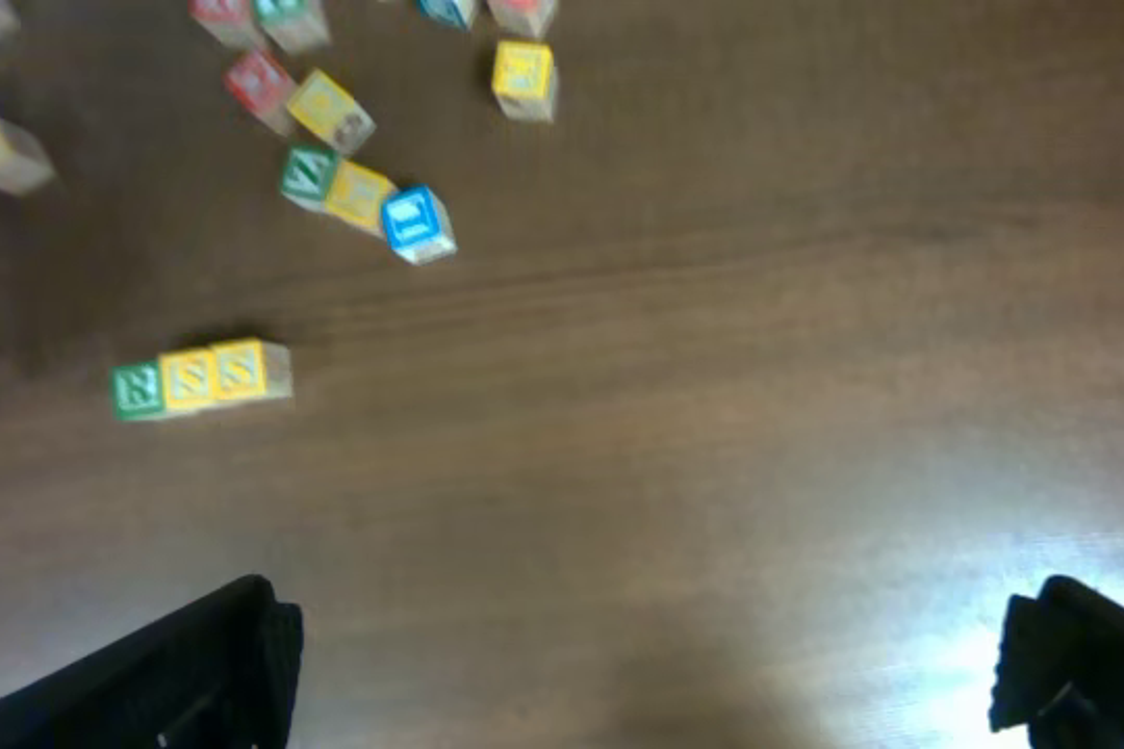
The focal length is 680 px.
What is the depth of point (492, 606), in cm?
39.4
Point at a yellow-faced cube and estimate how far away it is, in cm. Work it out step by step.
Pixel: (359, 190)
Edge pixels: (351, 223), (372, 170)
Apparent size = √((372 - 351)² + (223 - 170)²) = 57 px
Real size ≈ 3.2 cm
Distance = focal length × real size / apparent size = 680 × 3.2 / 57 = 38.2 cm
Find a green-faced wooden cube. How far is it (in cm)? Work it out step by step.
Pixel: (136, 381)
Edge pixels: (133, 364), (142, 420)
Apparent size = √((142 - 133)² + (420 - 364)²) = 57 px
Real size ≈ 3.3 cm
Distance = focal length × real size / apparent size = 680 × 3.3 / 57 = 39.4 cm
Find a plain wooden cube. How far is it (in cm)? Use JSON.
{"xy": [3, 159], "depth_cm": 40.3}
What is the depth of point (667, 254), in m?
0.405
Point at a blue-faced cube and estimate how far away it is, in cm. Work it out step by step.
Pixel: (415, 217)
Edge pixels: (406, 192), (429, 261)
Apparent size = √((429 - 406)² + (261 - 192)²) = 73 px
Real size ≈ 4.2 cm
Distance = focal length × real size / apparent size = 680 × 4.2 / 73 = 39.1 cm
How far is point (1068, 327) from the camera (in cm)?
38.8
